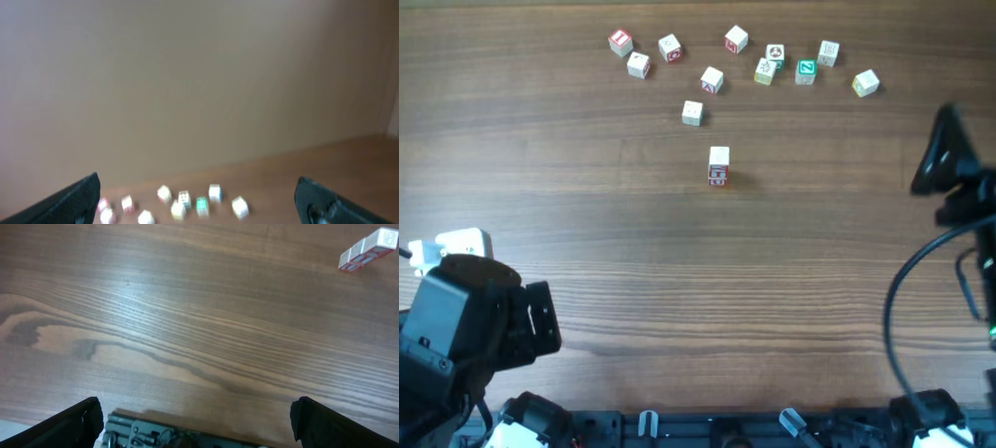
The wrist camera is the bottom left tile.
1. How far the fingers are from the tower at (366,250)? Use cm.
About 41.3 centimetres.
